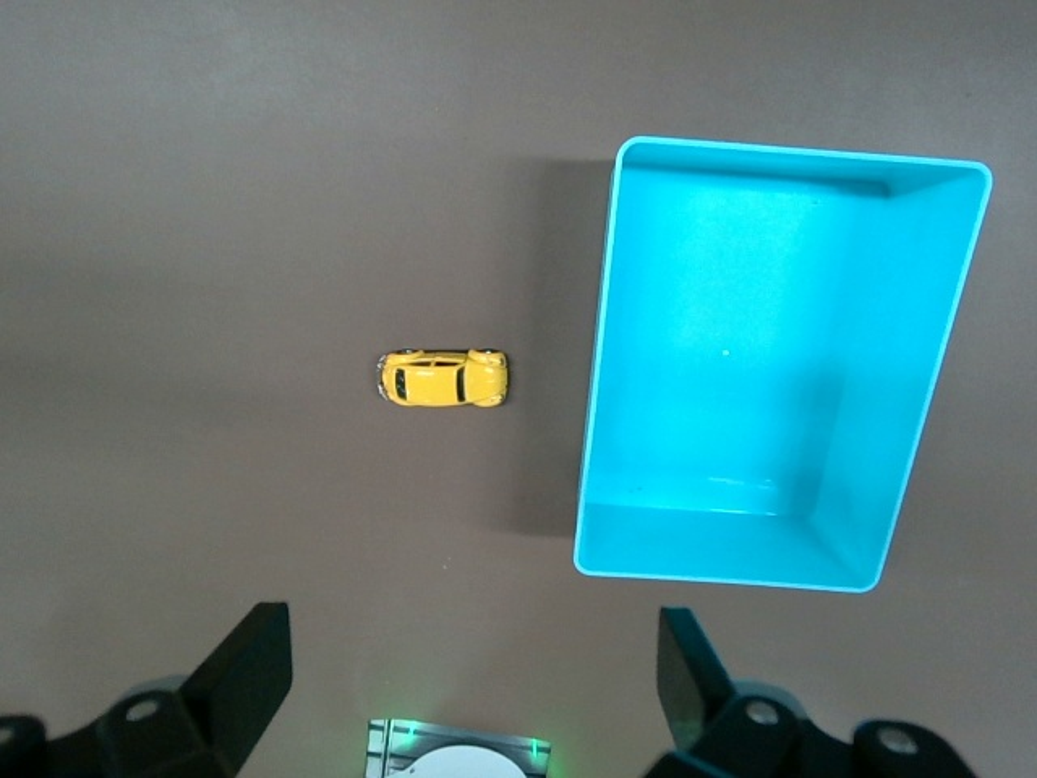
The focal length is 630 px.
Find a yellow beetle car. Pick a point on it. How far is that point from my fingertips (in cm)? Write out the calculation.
Where the fingertips would meet: pixel (481, 619), depth: about 16.4 cm
Yellow beetle car: pixel (441, 381), depth: about 51.3 cm
Ahead = object depth - fingertip depth = 51.3 - 16.4 = 34.9 cm
Right of the fingertips: about -5.5 cm
Down from the fingertips: about -6.8 cm
Total distance = sqrt(ahead^2 + right^2 + down^2) = sqrt(34.9^2 + (-5.5)^2 + (-6.8)^2) = 36.0 cm
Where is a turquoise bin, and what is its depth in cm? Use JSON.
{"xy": [723, 543], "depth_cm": 52.5}
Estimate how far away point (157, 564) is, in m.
0.61
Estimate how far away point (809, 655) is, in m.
0.63
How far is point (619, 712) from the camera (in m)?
0.66
